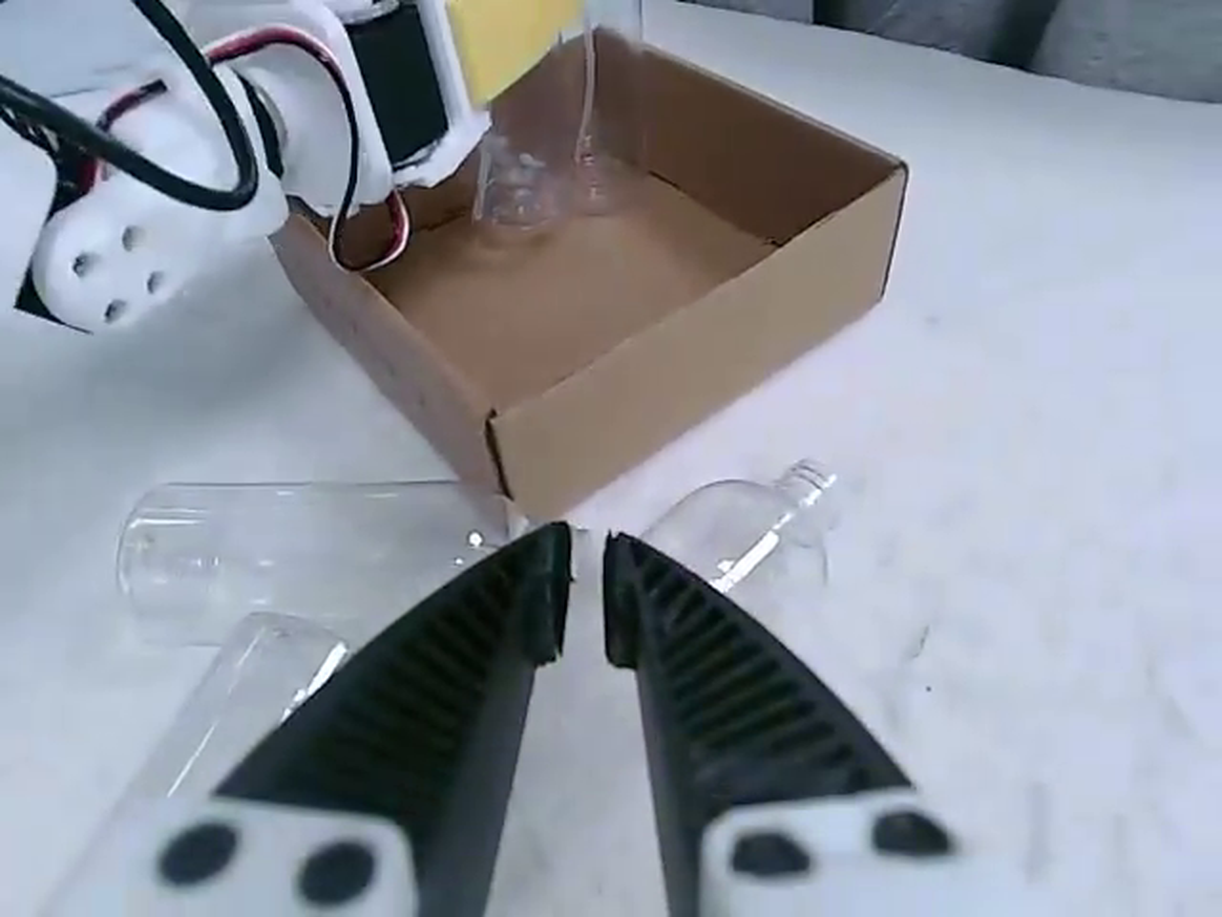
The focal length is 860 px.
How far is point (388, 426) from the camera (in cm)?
28.4
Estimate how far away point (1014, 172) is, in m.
0.35
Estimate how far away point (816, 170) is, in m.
0.29
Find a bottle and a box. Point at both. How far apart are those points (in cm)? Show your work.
Bottle: pixel (749, 535), depth ≈ 24.1 cm
Box: pixel (548, 362), depth ≈ 29.9 cm
Gap across the image ≈ 8.3 cm
Depth gap = 29.9 - 24.1 = 5.8 cm
Total distance = √(gap across the image² + depth gap²) = √(8.3² + 5.8²) = 10.1 cm
